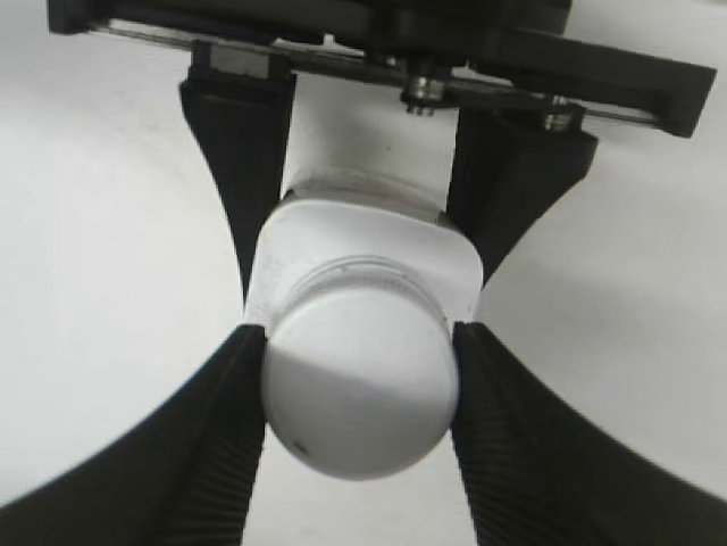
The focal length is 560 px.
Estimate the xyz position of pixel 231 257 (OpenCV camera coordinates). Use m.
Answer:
(-0.057, 0.002, 0.235)

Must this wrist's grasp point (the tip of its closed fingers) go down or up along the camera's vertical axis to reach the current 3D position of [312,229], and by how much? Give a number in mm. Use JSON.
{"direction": "up", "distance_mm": 31}

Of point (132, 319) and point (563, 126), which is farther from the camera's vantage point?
point (132, 319)

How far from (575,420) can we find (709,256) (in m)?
0.202

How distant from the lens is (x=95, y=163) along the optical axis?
0.227 metres

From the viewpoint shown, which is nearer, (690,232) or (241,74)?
(241,74)

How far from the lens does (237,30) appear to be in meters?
0.141

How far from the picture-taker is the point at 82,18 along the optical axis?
0.139 metres

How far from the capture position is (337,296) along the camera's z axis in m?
0.107

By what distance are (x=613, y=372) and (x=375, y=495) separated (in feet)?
0.394

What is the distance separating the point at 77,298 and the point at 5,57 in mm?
99

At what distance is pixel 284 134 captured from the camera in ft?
0.509

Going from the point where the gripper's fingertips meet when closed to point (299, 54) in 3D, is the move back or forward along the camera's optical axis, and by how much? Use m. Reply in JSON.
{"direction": "forward", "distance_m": 0.032}

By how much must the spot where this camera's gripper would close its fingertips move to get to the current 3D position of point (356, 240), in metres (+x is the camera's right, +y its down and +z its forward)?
(-0.001, -0.028, 0.007)

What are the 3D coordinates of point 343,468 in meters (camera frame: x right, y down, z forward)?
(-0.004, 0.042, 0.110)

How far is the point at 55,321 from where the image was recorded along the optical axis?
0.769 ft

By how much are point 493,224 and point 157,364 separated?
0.157 metres

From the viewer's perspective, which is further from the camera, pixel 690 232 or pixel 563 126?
pixel 690 232

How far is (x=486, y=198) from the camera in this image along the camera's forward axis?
165 millimetres

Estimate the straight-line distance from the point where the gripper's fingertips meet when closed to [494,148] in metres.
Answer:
0.080

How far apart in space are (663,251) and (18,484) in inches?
11.72

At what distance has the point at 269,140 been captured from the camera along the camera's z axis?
15.0 centimetres

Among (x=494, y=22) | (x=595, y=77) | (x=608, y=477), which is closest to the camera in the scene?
(x=608, y=477)

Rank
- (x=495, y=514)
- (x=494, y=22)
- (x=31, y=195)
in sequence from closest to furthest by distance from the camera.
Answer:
(x=495, y=514) < (x=494, y=22) < (x=31, y=195)

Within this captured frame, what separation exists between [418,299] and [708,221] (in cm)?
19.1

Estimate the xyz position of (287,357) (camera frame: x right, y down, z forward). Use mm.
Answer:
(-15, 20, 108)

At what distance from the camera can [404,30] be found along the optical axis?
118 mm
